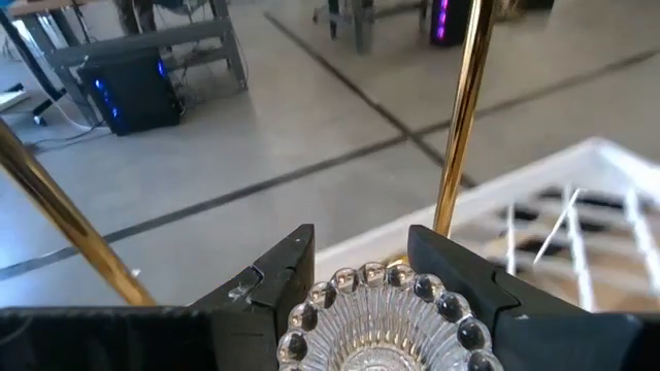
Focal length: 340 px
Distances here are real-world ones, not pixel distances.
Question: Pixel (539, 48) and pixel (608, 293): distance? Use a full sentence.
Answer: Pixel (608, 293) lies at a distance from pixel (539, 48) of about 3.43 metres.

Question: From this vantage point, how far off is pixel (539, 48)? Use a full sentence.
Answer: The camera sees pixel (539, 48) at a depth of 2.88 metres.

Question: what is distance between pixel (432, 33) and pixel (531, 204)
Use a full sentence.
Answer: Going straight from pixel (432, 33) to pixel (531, 204) covers 3.36 metres.

Question: Let me know the depth of pixel (191, 245). Use a full sentence.
Answer: In camera coordinates, pixel (191, 245) has a depth of 1.59 metres.

Question: Tell me how far into the scene pixel (531, 204) sits, measured from the camera. Use a full sentence.
Answer: The z-distance from the camera to pixel (531, 204) is 0.22 metres.

Question: Of pixel (608, 293) and pixel (203, 23), which is a longer way from the camera? Use a full sentence.
Answer: Comparing how far pixel (608, 293) and pixel (203, 23) are from the camera, the farther is pixel (203, 23).

Question: What is the distance between pixel (203, 23) and pixel (448, 287), measured point to point? Use a full sentence.
Answer: Going straight from pixel (203, 23) to pixel (448, 287) covers 2.92 metres.

Question: Next: pixel (448, 287) or pixel (432, 33), which is closer to the camera? Use a full sentence.
Answer: Depth-wise, of pixel (448, 287) and pixel (432, 33), the nearer is pixel (448, 287).

